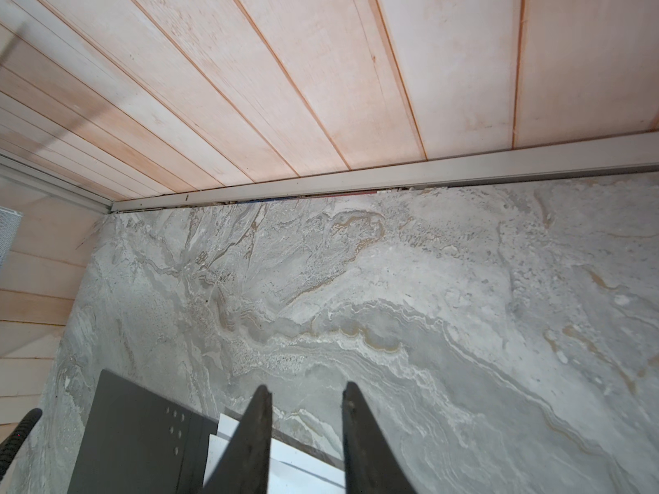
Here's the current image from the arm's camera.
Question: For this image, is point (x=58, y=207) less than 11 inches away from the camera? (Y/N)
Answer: N

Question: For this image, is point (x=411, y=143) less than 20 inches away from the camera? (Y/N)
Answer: Y

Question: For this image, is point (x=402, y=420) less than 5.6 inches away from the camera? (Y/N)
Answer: N

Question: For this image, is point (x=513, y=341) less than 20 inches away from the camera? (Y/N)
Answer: Y

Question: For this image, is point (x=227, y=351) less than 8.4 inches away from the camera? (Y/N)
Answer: N

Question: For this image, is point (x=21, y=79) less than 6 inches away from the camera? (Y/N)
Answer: N

